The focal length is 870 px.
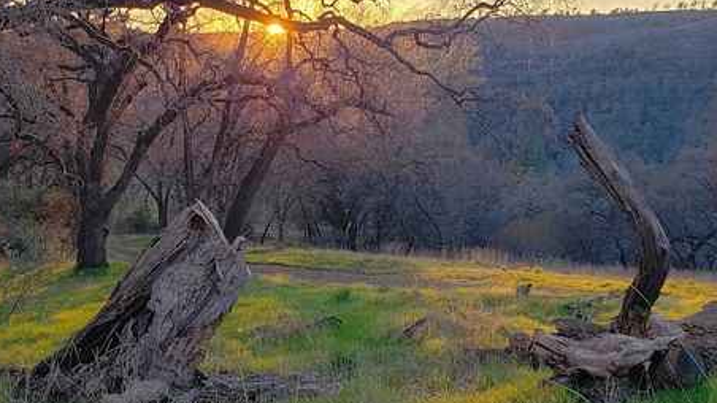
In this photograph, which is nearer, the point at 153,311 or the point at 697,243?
the point at 153,311

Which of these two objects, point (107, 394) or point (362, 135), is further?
point (362, 135)

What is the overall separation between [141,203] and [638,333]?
143 feet

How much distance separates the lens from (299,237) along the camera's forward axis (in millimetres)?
53416

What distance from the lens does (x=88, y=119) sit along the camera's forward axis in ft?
66.5

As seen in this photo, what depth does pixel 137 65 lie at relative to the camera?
1949 cm

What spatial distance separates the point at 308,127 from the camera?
2428 centimetres

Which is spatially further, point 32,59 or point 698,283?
point 698,283

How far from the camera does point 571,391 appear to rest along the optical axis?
5947 mm

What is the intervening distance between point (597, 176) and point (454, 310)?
12.6 feet

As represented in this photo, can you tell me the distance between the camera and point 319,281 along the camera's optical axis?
20660 mm

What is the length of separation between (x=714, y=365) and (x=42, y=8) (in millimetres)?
7291

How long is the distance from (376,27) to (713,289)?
9898mm

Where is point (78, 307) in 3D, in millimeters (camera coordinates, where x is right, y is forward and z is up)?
(-4775, 14585, -1808)

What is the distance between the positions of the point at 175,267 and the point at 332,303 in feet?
23.4

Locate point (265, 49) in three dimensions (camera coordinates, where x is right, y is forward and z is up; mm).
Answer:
(-2484, 23097, 4055)

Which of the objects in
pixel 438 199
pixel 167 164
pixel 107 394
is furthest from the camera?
pixel 438 199

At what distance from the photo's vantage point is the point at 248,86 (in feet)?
74.1

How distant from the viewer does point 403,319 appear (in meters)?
11.2

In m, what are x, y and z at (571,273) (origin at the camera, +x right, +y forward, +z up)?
(6.28, 26.94, -2.12)

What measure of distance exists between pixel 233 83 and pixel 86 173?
454cm

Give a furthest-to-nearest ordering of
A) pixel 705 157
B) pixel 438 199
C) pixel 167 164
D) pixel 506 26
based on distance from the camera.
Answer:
pixel 705 157 → pixel 438 199 → pixel 167 164 → pixel 506 26

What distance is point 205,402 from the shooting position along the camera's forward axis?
242 inches
